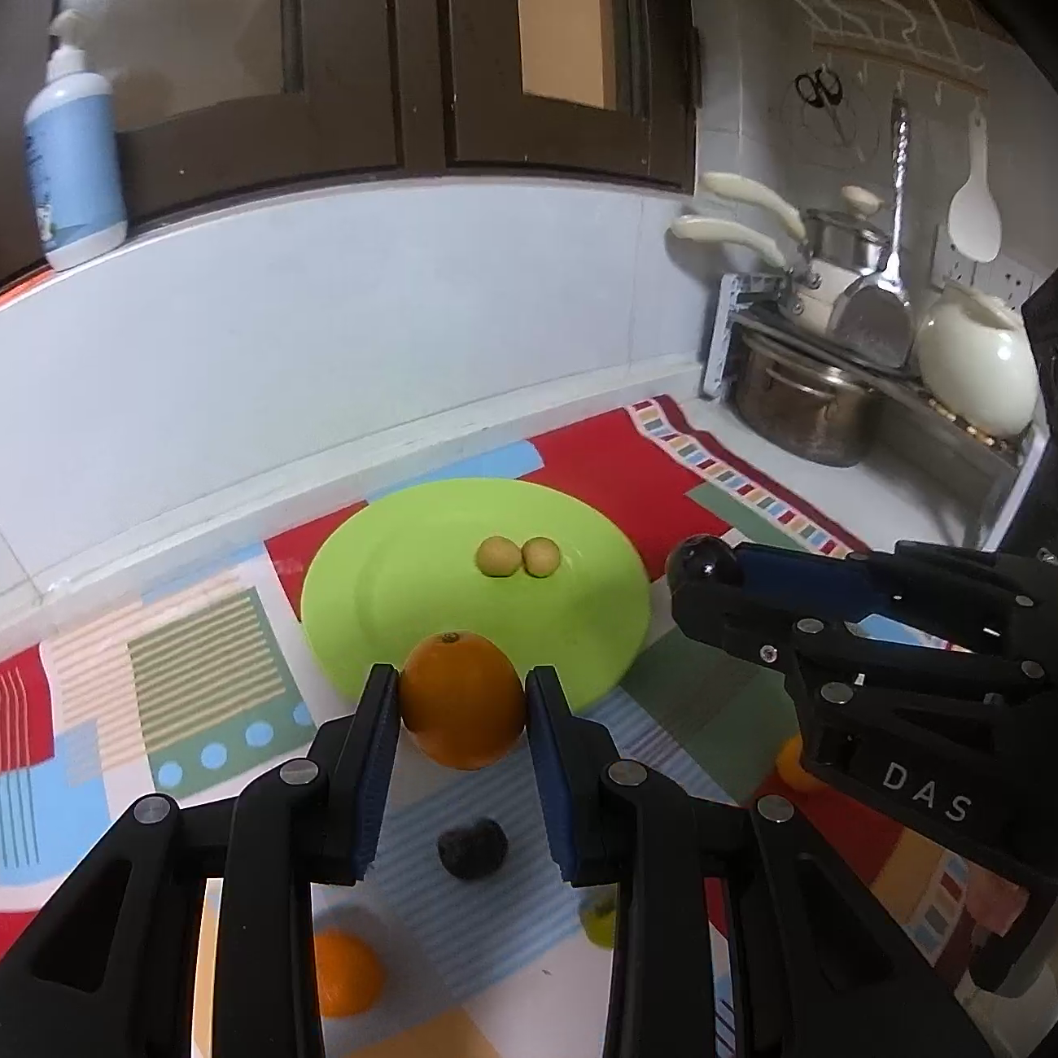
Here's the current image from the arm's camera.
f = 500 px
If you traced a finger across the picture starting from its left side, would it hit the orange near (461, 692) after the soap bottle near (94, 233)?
yes
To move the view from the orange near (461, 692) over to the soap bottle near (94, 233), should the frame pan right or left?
left
